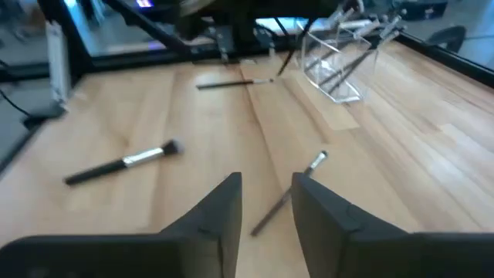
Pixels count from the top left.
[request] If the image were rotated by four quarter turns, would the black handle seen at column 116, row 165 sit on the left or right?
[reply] left
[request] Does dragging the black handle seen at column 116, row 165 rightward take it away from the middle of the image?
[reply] no
